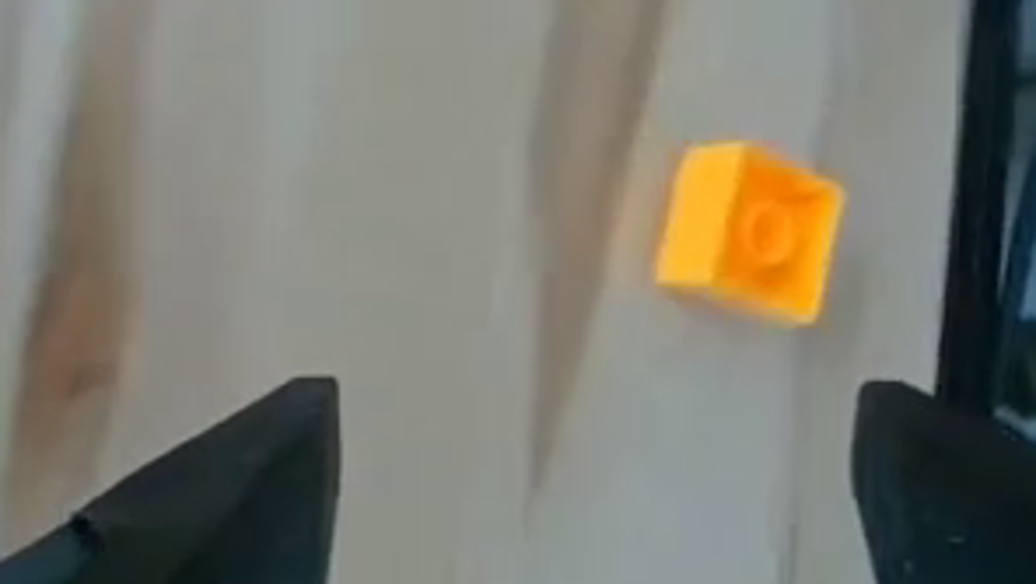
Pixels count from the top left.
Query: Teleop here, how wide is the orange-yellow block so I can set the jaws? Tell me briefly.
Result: The orange-yellow block is roughly 3.7 cm across.
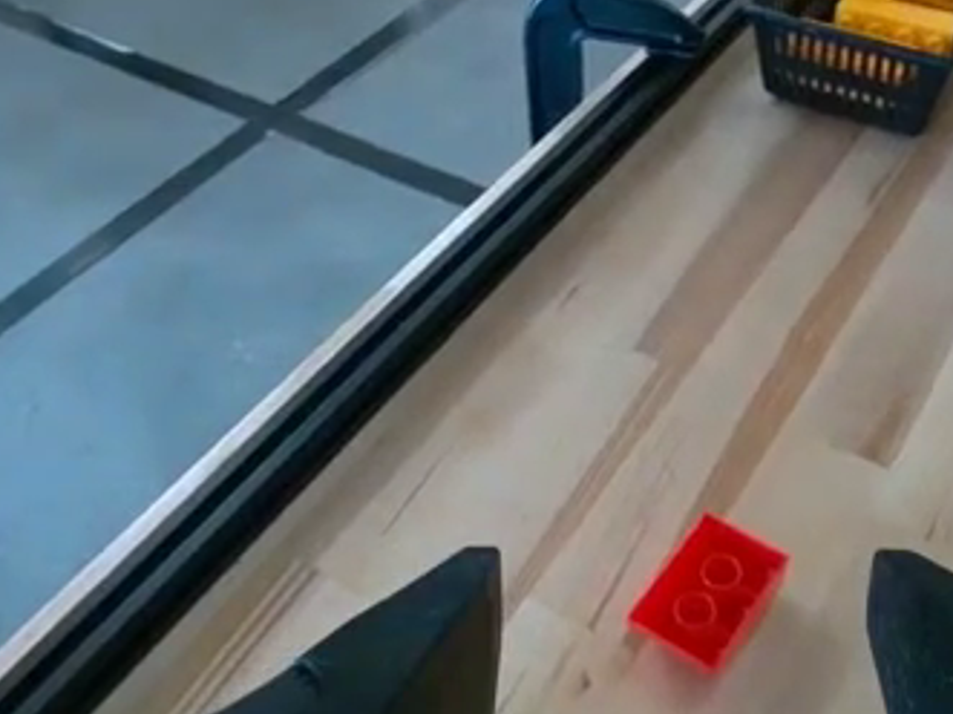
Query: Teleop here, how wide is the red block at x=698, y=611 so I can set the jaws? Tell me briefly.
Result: The red block at x=698, y=611 is roughly 3.3 cm across.
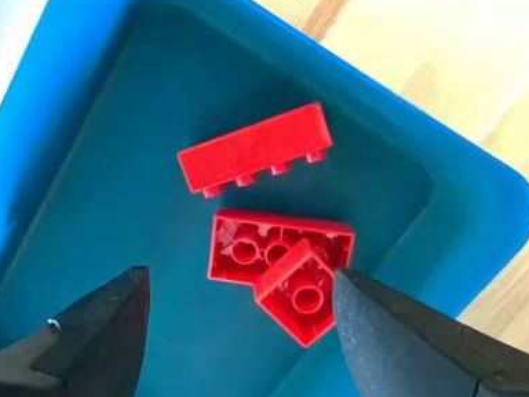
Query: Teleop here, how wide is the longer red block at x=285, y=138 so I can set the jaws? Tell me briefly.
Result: The longer red block at x=285, y=138 is roughly 1.9 cm across.
